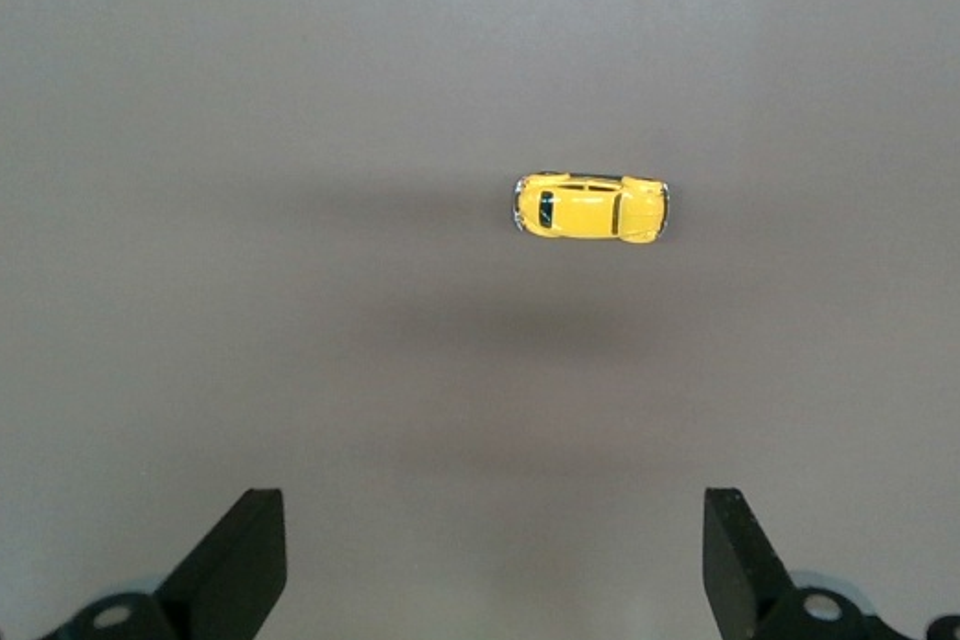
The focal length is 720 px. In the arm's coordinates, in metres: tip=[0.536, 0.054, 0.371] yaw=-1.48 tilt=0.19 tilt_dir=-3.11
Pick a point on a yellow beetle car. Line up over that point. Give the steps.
Yellow beetle car: at (558, 203)
Spot straight below the gripper: (530, 183)
Offset right in the picture ≈ 0.019 m
Offset up in the picture ≈ -0.012 m
Picture right, in the arm's axes = (cos(yaw), sin(yaw)) = (cos(-1.48), sin(-1.48)) = (0.091, -0.996)
Picture up, in the arm's axes = (-sin(yaw), cos(yaw)) = (0.996, 0.091)
Move = offset right × picture right + offset up × picture up = 0.019 × (0.091, -0.996) + (-0.012) × (0.996, 0.091) = (-0.010, -0.020) m
Goal = tip + move = (0.536, 0.054) + (-0.010, -0.020) = (0.526, 0.034) m
Length of the move = √((-0.010)² + (-0.020)²) = 0.022 m
Lined up before moving (within 0.02 m)? 0.022 ≥ 0.02, so no
